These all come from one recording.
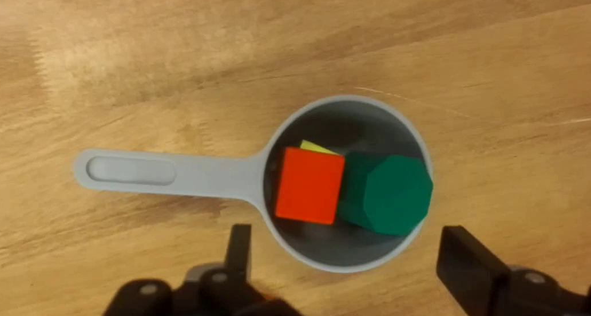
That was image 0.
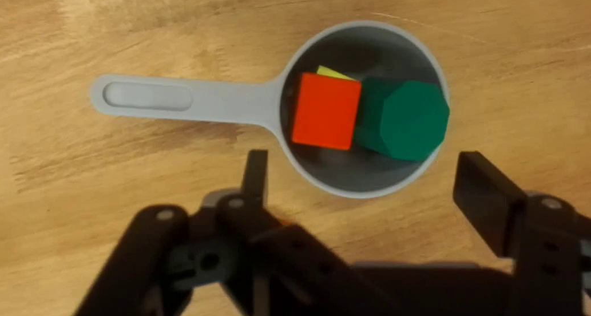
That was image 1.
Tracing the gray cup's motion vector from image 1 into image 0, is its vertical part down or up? down
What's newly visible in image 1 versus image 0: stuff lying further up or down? down
